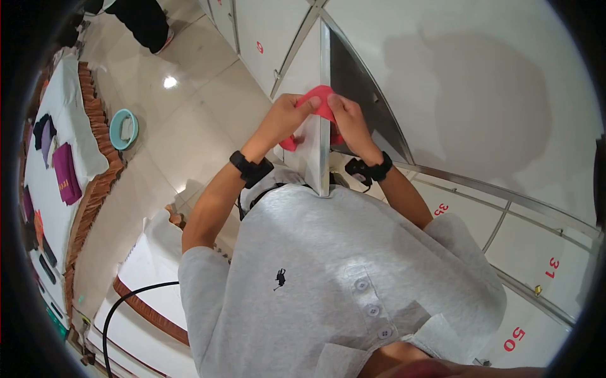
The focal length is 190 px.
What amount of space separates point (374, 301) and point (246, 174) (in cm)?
30.5

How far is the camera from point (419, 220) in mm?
366

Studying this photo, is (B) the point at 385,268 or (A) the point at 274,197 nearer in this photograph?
(B) the point at 385,268

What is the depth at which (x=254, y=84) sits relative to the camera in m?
1.207

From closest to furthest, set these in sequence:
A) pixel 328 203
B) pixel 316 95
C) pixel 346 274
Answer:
pixel 346 274, pixel 316 95, pixel 328 203

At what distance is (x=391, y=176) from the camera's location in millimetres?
359

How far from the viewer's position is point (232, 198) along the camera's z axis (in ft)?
1.046

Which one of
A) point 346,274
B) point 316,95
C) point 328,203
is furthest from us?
point 328,203

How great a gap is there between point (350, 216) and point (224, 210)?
0.718 feet

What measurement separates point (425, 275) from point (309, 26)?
510 millimetres

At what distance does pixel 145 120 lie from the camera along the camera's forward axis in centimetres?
101.0

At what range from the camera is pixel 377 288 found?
183 millimetres

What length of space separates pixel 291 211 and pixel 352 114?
20.5 cm

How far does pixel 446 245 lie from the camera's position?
25.3 cm

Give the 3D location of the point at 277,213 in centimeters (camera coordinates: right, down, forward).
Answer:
(-6.8, 5.6, 35.8)

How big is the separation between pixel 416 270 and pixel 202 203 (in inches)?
13.60

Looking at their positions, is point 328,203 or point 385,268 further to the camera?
point 328,203

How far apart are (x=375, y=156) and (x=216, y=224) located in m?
0.319

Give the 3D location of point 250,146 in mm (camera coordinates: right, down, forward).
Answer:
(-105, -61, 306)

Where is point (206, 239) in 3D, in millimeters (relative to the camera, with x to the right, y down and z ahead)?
(-196, 103, 308)

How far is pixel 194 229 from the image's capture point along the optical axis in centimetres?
29.6

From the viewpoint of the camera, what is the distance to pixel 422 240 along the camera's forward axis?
0.266 meters
